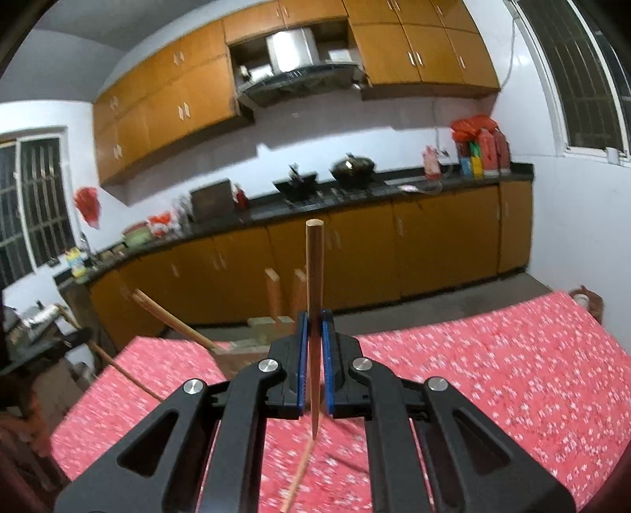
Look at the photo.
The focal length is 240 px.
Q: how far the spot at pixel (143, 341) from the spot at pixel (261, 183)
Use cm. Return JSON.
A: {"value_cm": 157.0}
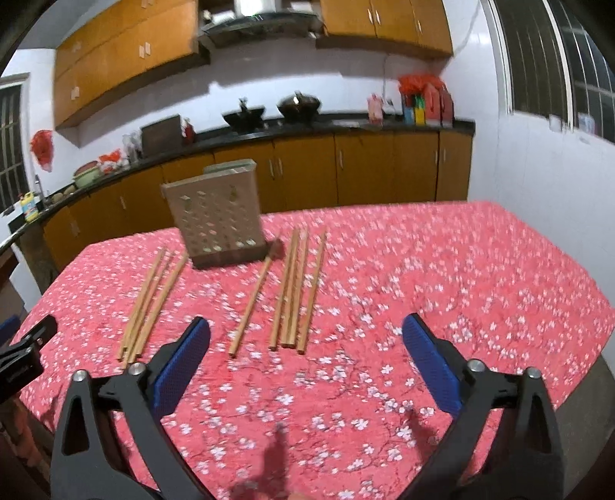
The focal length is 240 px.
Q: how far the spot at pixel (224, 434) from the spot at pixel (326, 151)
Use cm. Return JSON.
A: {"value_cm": 145.7}
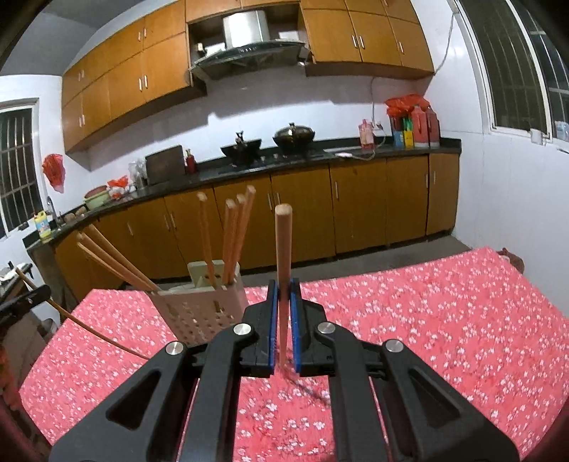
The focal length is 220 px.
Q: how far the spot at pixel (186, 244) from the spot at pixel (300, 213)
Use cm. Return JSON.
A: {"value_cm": 84.5}
